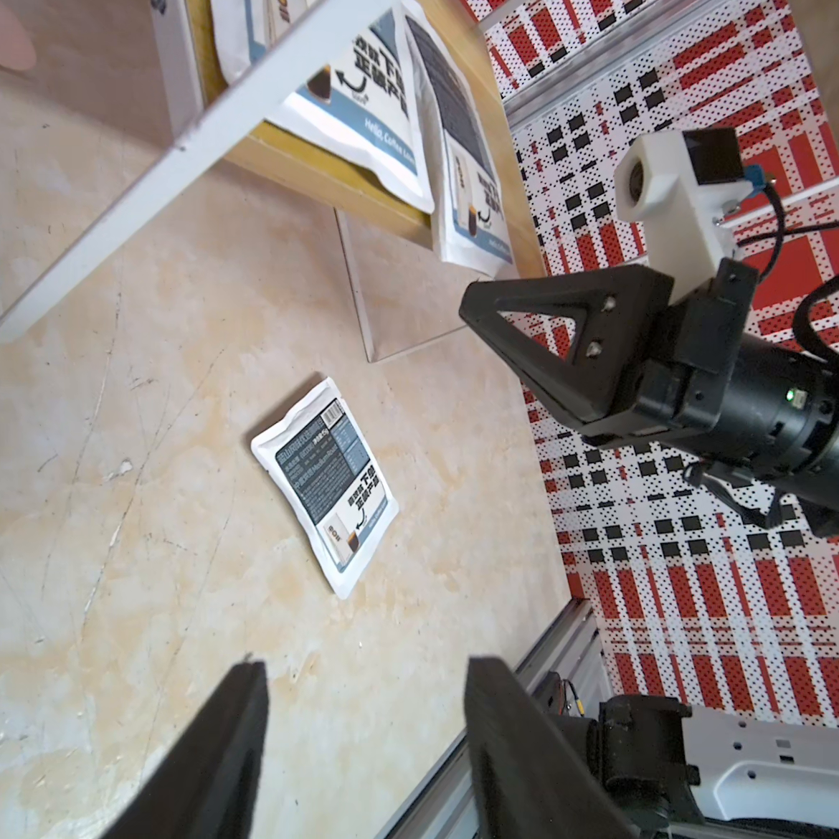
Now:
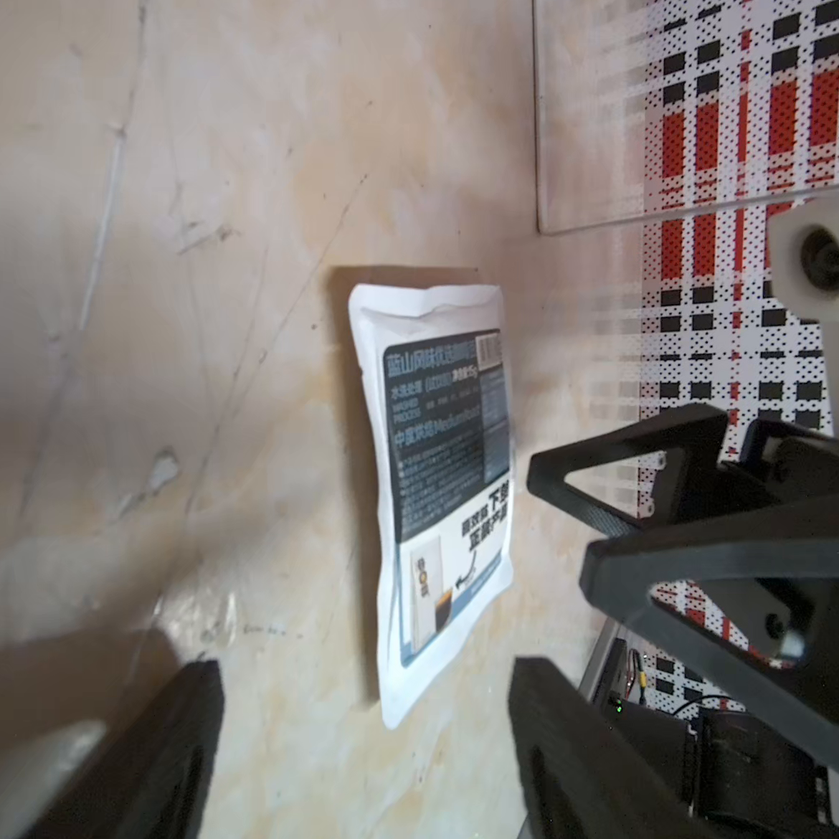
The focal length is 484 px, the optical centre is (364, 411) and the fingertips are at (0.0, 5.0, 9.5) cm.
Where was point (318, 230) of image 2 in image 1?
[196, 375]
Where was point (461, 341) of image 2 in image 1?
[313, 423]
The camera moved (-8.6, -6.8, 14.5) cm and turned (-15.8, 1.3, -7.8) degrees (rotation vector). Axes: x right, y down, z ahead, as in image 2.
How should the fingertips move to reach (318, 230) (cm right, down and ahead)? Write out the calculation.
In image 1: (196, 375)
Lens distortion: small
With the camera's turn undone = (196, 375) rotated by (15.8, -1.3, 7.8) degrees = (188, 208)
Shift in x = 188 - 318 = -130 px
Pixels from centre = 188 - 364 = -176 px
Depth = (focal length × move right - pixels from centre × move ahead) / shift = (484 × (-8.6) - (-176) × 14.5) / (-130) = (-4162.4 - (-2552)) / (-130) = -1610.4 / (-130) = 12.4 cm
Right of the camera ≈ -1.2 cm
Down from the camera ≈ -4.3 cm
From the fingertips = (right, down, depth) - fingertips = (-1.2, -4.3, 12.4) - (0.0, 5.0, 9.5) = (-1.2, -9.3, 2.9) cm
Is that point where the fingertips would close? no
